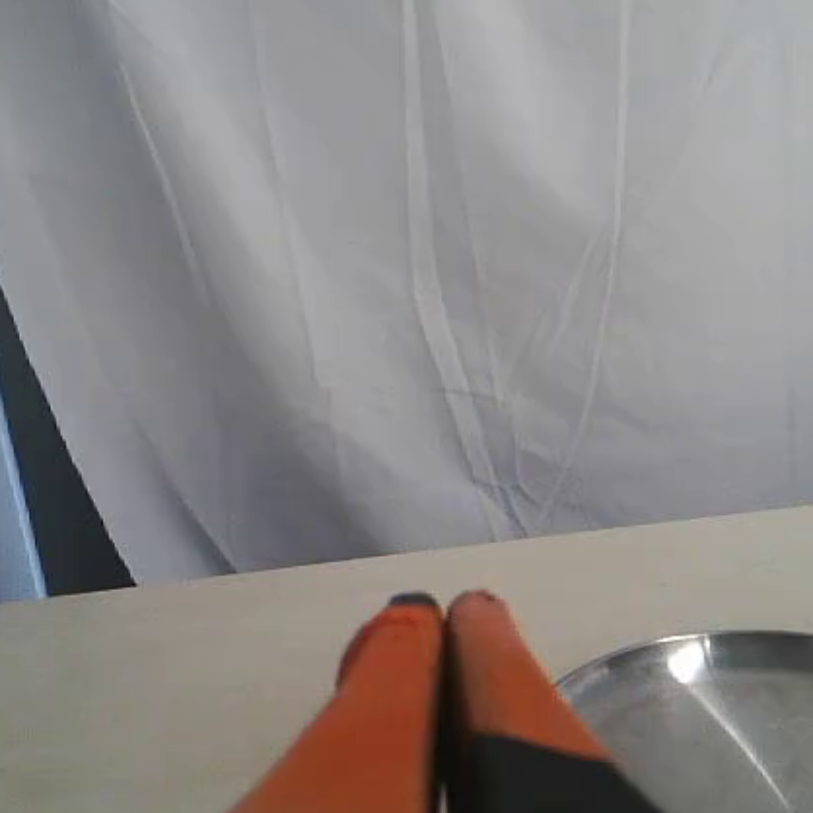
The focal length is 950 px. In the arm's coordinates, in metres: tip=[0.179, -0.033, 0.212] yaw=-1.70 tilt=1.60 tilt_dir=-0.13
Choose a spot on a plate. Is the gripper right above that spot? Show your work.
Plate: pixel (753, 650)
Spot straight below the gripper: below the image
Error right in the image ≈ 0.149 m
Error up in the image ≈ 0.348 m
Image right, in the arm's axes = (cos(yaw), sin(yaw)) = (cos(-1.70), sin(-1.70)) = (-0.129, -0.992)
Image up, in the arm's axes = (-sin(yaw), cos(yaw)) = (0.992, -0.129)
Move = error right × image right + error up × image up = 0.149 × (-0.129, -0.992) + 0.348 × (0.992, -0.129) = (0.326, -0.193) m
Goal = tip + move = (0.179, -0.033) + (0.326, -0.193) = (0.505, -0.226) m
Length of the move = √(0.326² + (-0.193)²) = 0.379 m
Lined up (within 0.02 m)? 0.379 ≥ 0.02, so no
